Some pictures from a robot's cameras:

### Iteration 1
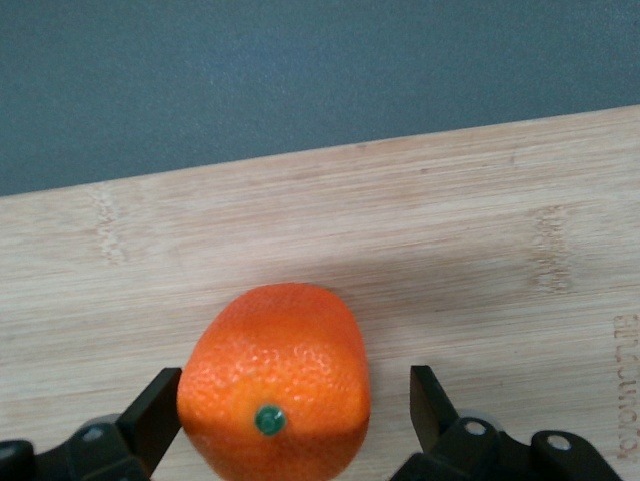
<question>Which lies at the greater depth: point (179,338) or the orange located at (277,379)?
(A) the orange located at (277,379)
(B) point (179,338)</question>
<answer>B</answer>
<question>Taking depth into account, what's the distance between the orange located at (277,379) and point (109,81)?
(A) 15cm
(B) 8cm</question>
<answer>A</answer>
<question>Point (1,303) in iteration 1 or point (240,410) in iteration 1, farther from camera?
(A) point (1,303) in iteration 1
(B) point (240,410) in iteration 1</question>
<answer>A</answer>

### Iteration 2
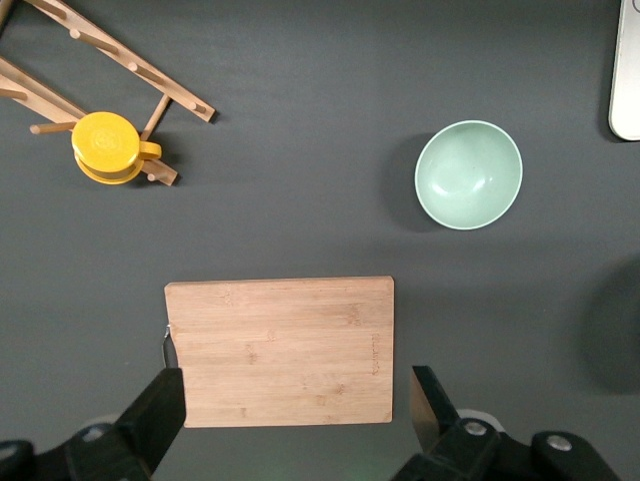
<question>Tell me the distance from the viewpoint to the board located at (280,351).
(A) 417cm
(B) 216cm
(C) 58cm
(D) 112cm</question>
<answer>C</answer>
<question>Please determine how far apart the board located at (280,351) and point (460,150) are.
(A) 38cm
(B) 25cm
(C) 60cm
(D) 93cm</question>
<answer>A</answer>

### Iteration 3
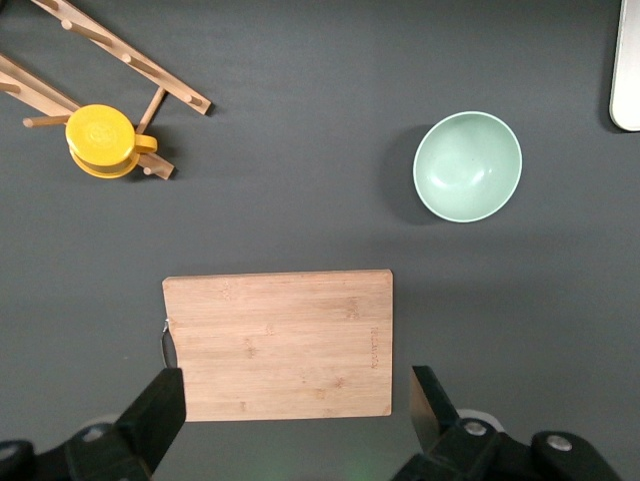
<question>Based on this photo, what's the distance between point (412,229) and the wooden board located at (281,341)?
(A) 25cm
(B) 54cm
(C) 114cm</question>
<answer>A</answer>

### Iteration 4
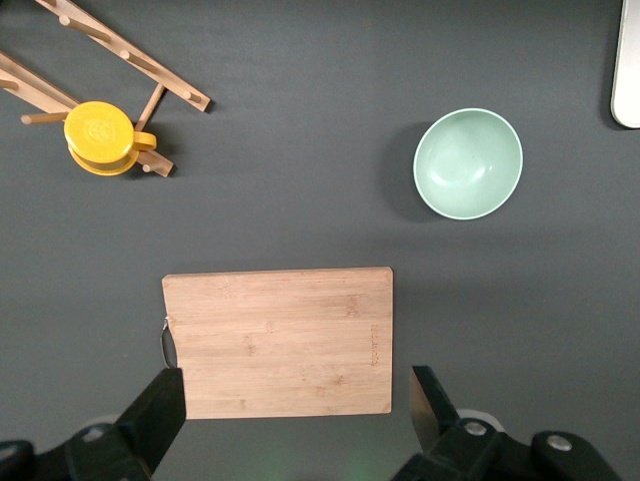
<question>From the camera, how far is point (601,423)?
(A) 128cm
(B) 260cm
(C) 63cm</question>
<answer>C</answer>
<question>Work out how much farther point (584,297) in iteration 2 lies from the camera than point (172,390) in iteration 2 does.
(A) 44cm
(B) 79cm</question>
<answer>A</answer>
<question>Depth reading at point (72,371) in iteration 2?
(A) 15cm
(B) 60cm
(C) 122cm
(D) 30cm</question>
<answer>B</answer>
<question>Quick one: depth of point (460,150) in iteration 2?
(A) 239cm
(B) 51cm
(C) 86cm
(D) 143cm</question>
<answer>B</answer>
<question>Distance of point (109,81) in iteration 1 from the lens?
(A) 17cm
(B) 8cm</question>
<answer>A</answer>
